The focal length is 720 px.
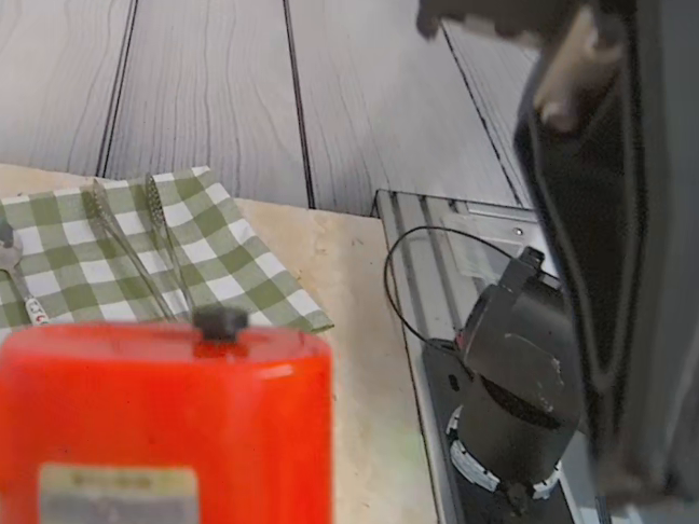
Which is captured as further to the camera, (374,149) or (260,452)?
(374,149)

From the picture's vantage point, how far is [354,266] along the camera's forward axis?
0.67 meters

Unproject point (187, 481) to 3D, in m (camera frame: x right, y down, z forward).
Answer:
(-0.015, 0.018, 0.066)

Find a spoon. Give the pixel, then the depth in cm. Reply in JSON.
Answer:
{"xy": [1, 243], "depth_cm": 52.5}

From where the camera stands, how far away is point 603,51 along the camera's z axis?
5.90 inches

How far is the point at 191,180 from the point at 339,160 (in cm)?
17.2

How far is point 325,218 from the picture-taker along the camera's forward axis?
0.72 meters

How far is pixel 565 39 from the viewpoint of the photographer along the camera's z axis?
0.496 ft

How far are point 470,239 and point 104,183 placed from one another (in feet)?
1.13

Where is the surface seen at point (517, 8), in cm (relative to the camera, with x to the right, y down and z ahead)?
(3.2, -4.9, 15.8)

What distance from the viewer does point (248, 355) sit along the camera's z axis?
0.07 m

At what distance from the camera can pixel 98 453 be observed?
0.07 metres

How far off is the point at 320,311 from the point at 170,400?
20.59 inches

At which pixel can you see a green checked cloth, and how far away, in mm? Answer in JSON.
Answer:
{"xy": [86, 270], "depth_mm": 549}

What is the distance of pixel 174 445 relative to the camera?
65 mm

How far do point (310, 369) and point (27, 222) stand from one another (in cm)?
55.5

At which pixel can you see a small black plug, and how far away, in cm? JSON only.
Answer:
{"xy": [222, 325], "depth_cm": 7.5}

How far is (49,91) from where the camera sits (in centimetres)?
67.7
